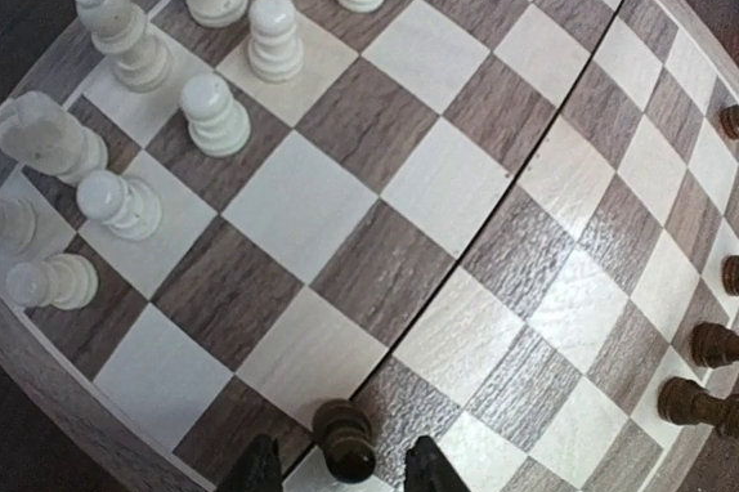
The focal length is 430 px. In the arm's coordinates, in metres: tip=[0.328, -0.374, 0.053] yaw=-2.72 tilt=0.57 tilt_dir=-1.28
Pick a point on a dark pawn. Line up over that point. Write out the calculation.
Dark pawn: at (343, 430)
Spot straight below the gripper: (343, 456)
Offset right in the picture ≈ 0.000 m
Offset up in the picture ≈ 0.008 m
Picture right, in the arm's axes = (cos(yaw), sin(yaw)) = (cos(-2.72), sin(-2.72)) = (-0.912, -0.409)
Picture up, in the arm's axes = (-sin(yaw), cos(yaw)) = (0.409, -0.912)
Move = offset right × picture right + offset up × picture up = 0.000 × (-0.912, -0.409) + 0.008 × (0.409, -0.912) = (0.003, -0.007) m
Goal = tip + move = (0.328, -0.374) + (0.003, -0.007) = (0.331, -0.381) m
Distance to move = √(0.003² + (-0.007)²) = 0.008 m
Already lined up (within 0.02 m)? 0.008 < 0.02, so yes
